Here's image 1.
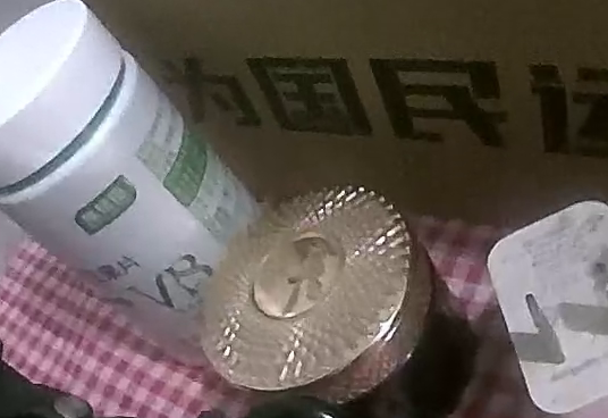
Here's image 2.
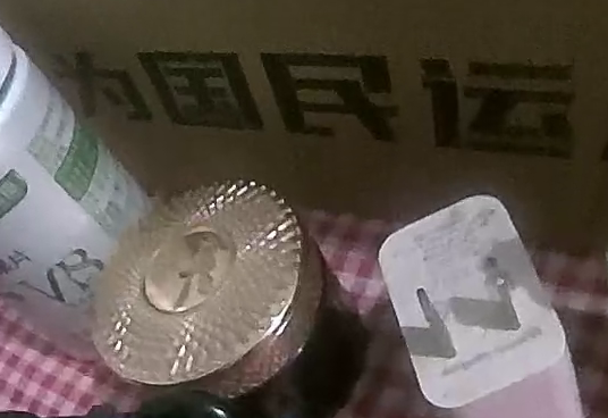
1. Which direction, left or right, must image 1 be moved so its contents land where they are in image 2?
left
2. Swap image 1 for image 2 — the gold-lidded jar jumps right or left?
left
